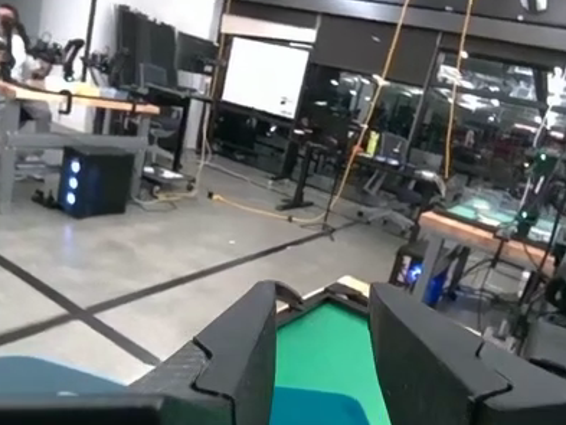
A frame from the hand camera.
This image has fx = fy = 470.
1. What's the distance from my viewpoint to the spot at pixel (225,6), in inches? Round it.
208 in
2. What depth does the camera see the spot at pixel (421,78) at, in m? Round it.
4.55 m
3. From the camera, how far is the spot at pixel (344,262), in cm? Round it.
358 cm
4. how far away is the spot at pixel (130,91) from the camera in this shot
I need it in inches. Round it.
142 in
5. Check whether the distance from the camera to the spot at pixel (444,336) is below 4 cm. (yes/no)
no
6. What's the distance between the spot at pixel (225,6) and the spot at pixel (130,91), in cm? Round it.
223 cm
